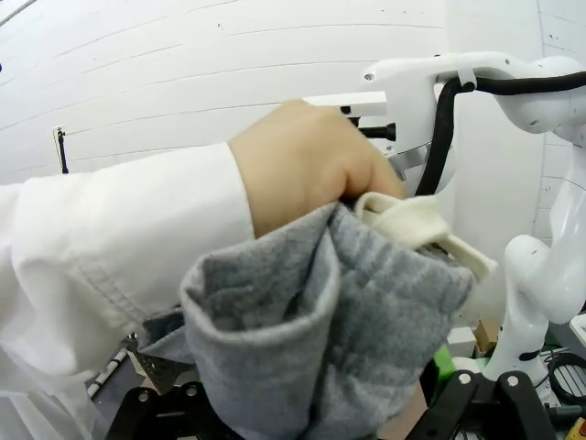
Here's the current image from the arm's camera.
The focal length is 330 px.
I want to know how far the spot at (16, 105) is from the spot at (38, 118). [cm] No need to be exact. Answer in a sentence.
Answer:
A string stretched from the spot at (16, 105) to the spot at (38, 118) would measure 31 cm.
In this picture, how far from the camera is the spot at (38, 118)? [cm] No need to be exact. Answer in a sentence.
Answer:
In camera coordinates, the spot at (38, 118) has a depth of 176 cm.
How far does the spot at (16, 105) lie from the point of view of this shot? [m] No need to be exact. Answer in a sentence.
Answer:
The estimated depth of the spot at (16, 105) from the camera is 1.74 m.
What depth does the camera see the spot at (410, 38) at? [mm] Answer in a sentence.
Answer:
The spot at (410, 38) is at a depth of 1467 mm.
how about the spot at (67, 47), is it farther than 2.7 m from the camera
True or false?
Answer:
False
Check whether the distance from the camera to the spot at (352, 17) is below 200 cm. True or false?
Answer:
True
